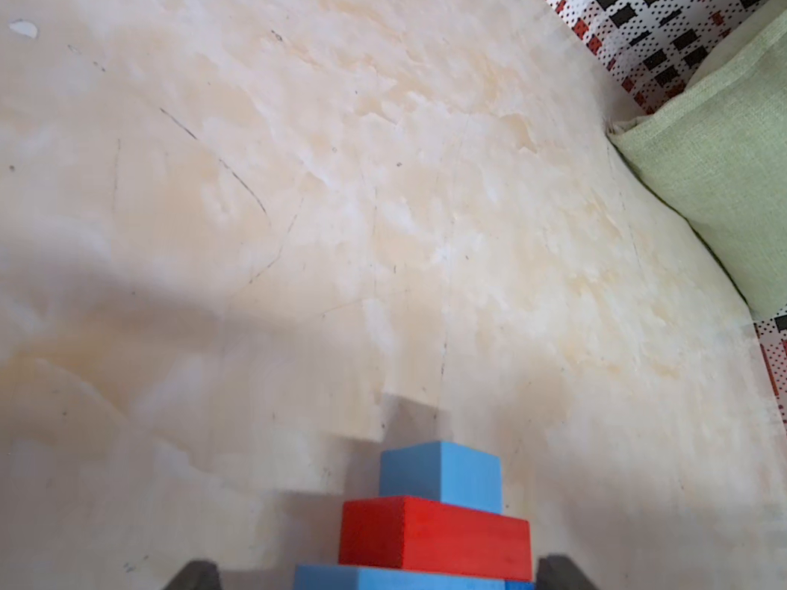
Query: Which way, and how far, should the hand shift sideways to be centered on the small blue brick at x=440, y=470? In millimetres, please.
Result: I'd say 22 millimetres to the right.
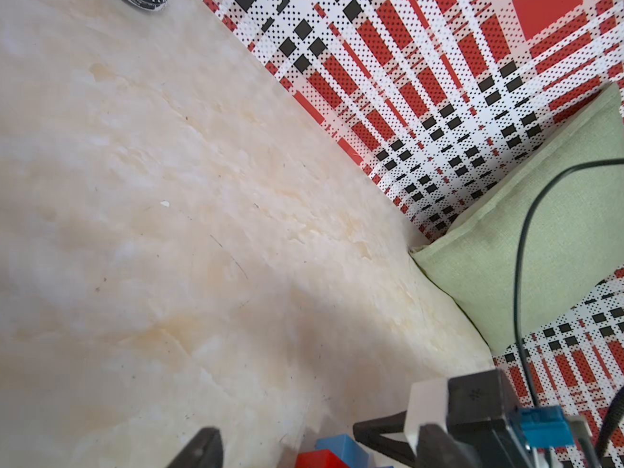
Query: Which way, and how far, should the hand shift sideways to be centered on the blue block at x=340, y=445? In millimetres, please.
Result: I'd say 17 millimetres to the right.
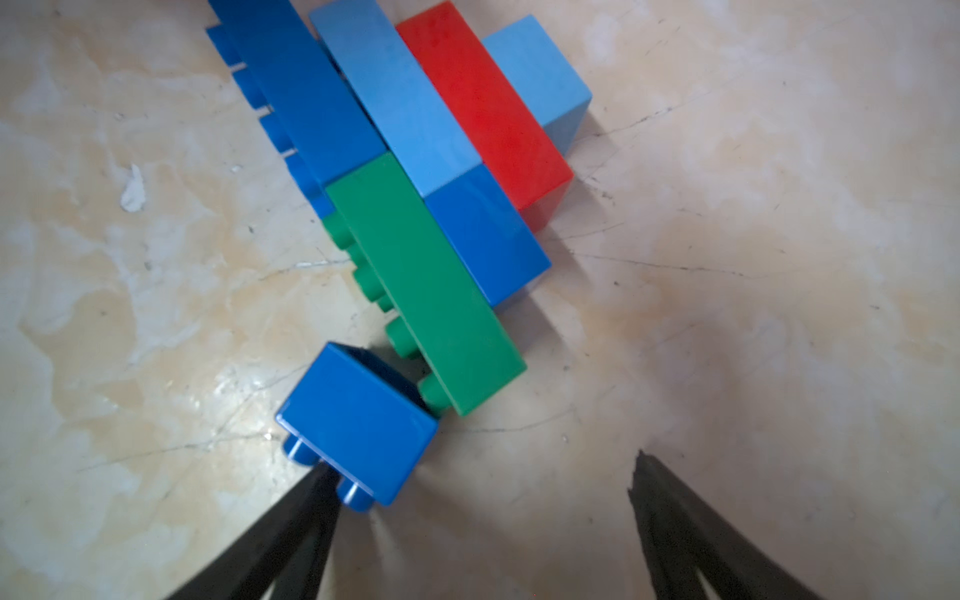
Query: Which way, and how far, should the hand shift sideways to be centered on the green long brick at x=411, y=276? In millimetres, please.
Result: I'd say 19 millimetres to the left.
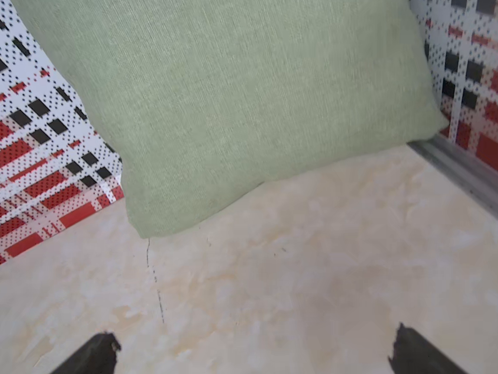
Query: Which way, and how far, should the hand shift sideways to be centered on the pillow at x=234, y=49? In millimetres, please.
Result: I'd say 17 millimetres to the left.
